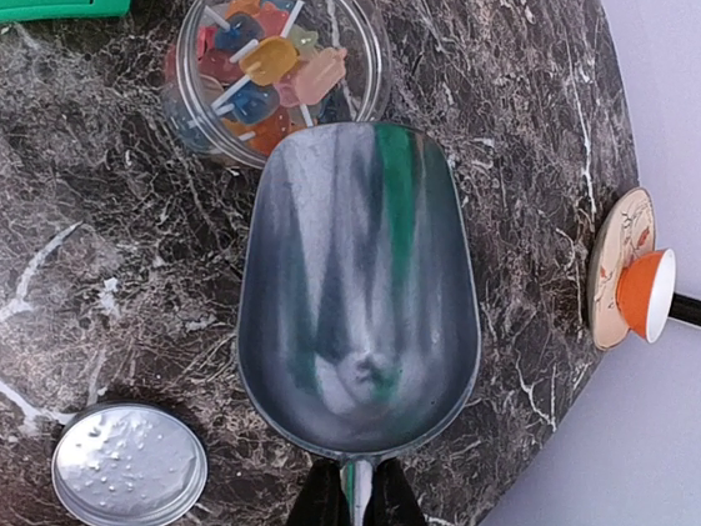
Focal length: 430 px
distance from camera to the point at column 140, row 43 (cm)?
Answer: 15.8 cm
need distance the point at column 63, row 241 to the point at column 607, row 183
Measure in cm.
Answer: 49.6 cm
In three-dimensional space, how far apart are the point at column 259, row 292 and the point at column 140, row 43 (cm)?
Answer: 13.9 cm
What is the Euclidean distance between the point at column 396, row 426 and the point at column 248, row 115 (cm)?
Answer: 11.9 cm
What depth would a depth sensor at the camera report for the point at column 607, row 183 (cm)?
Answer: 41.7 cm
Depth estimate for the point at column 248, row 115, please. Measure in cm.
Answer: 14.9 cm
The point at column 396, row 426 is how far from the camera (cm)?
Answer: 8.8 cm
